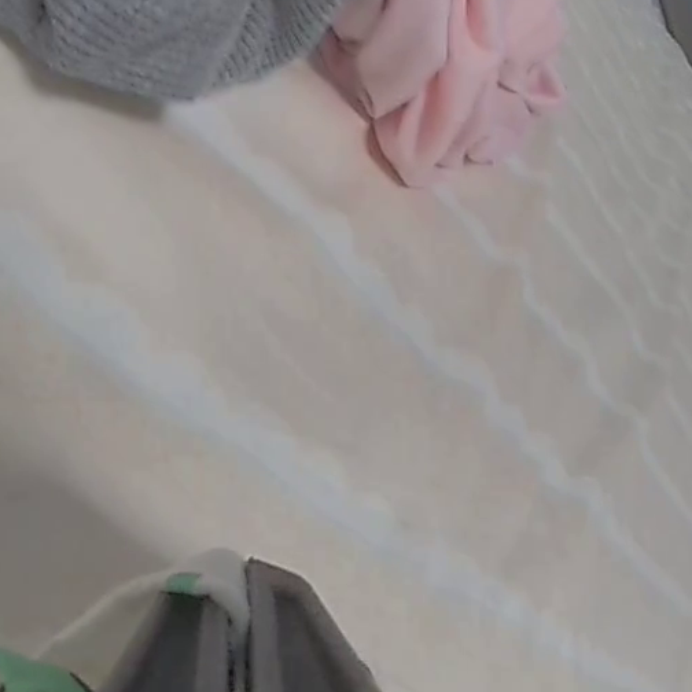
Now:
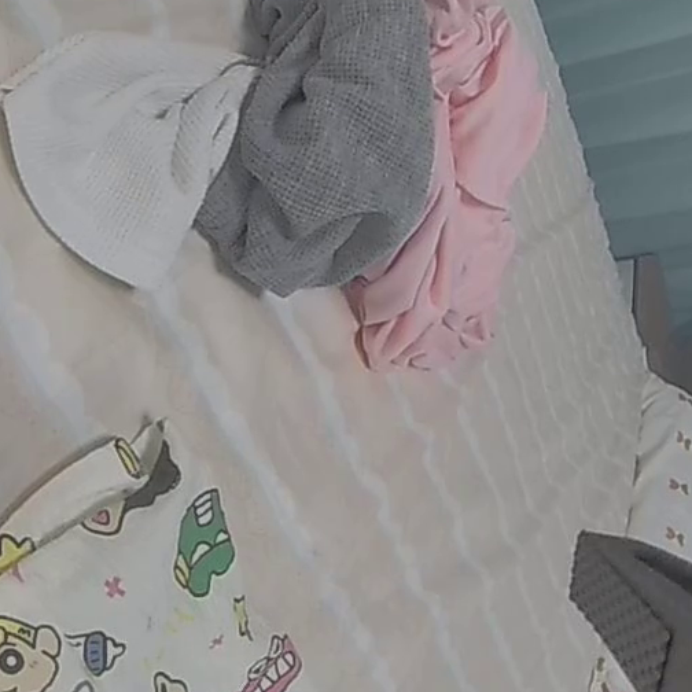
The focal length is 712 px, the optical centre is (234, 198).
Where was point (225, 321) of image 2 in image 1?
[90, 188]
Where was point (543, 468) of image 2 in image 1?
[654, 248]
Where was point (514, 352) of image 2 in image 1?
[582, 110]
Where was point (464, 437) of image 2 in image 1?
[563, 242]
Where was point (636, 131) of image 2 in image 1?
out of view
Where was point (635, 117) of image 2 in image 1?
out of view
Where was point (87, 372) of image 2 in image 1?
out of view
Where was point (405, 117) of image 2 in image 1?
out of view
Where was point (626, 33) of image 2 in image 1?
out of view
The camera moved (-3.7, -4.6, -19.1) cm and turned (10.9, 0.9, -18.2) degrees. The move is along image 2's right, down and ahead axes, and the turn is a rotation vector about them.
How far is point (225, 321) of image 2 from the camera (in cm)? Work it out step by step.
Same point in image 1: (90, 188)
Lens distortion: small
Corrected for the turn = (90, 188) rotated by (-10.9, -0.9, 18.2) degrees = (66, 275)
Shift in x = 66 − 225 = -159 px
Pixels from centre = 66 − 234 = -168 px
Depth = (focal length × move right − pixels from centre × move ahead) ÷ shift = (712 × (-3.7) − (-168) × (-19.1)) ÷ (-159) = (-2634.4 − 3208.8) ÷ (-159) = -5843.2 ÷ (-159) = 36.7 cm
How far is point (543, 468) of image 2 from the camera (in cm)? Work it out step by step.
Same point in image 1: (654, 248)
Lens distortion: too large to triangulate
Depth by eye ≈ 73.5 cm
